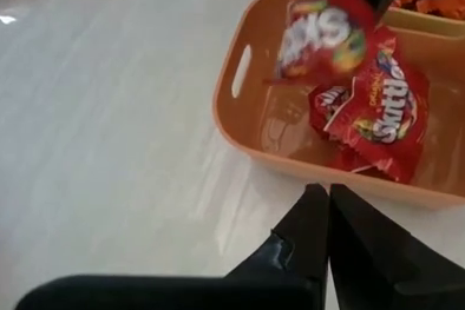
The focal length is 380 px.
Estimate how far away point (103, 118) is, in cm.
26.4
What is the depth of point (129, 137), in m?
0.26
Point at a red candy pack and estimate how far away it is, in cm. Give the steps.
Location: (379, 121)
Edge pixels: (352, 84), (427, 123)
Span in the image = sqrt((427 - 352)^2 + (123 - 84)^2) = 85 px
True span ≈ 4.8 cm
Depth = focal length * true span / span in the image = 380 * 4.8 / 85 = 21.5 cm
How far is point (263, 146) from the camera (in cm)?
24.1
